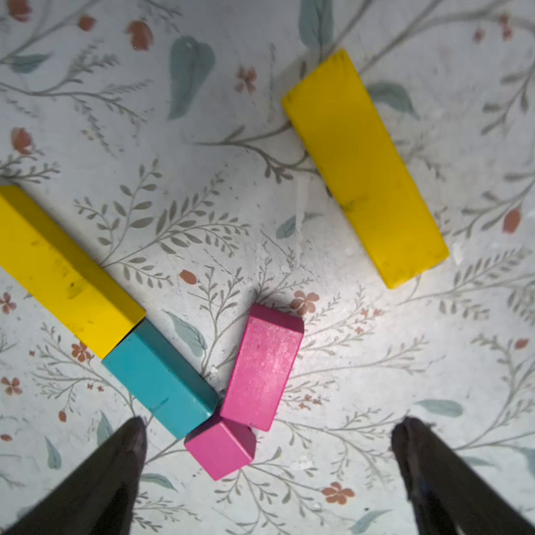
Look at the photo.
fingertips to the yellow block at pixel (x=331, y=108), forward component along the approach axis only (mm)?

about 68mm

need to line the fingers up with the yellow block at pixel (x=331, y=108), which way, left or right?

right

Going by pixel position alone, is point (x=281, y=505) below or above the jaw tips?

below

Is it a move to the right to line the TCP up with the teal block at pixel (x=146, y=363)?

no

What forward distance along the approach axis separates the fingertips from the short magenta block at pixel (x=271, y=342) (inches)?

about 2.1in

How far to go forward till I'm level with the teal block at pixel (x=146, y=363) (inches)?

about 2.2in

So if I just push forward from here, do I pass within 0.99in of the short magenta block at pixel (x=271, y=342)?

yes

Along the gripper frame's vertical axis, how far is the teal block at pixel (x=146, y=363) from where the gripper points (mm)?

down by 26mm

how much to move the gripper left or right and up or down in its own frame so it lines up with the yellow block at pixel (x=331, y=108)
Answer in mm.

right by 19mm, up by 86mm

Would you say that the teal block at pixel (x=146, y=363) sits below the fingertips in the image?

no

